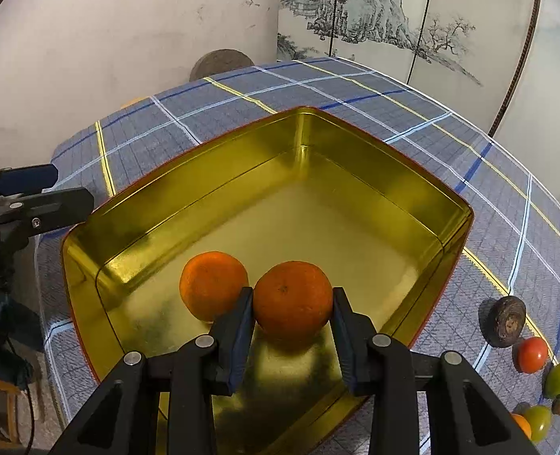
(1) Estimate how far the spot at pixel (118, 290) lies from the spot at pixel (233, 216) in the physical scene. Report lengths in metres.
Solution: 0.106
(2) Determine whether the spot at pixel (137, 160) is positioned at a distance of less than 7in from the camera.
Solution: no
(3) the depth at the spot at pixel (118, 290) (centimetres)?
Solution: 14.6
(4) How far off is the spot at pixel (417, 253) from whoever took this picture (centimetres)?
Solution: 17.0
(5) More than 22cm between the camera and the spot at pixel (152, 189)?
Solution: no
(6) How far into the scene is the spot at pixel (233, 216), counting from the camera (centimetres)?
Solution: 18.9
